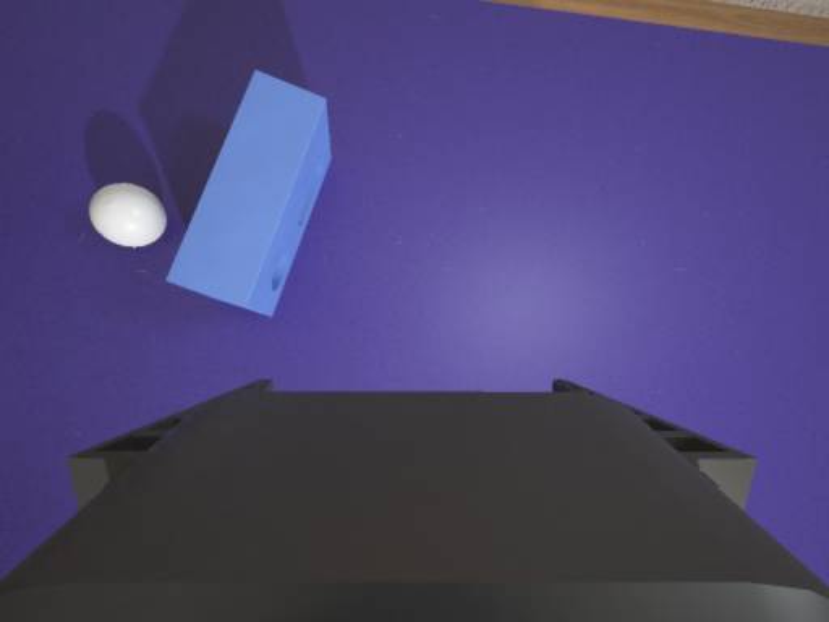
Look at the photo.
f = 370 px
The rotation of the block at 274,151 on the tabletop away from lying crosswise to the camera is 72°.
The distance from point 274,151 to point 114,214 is 10.6 cm.
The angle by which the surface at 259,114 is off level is 0°.
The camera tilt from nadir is 12°.
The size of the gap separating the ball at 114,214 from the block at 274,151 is 4.0 cm.
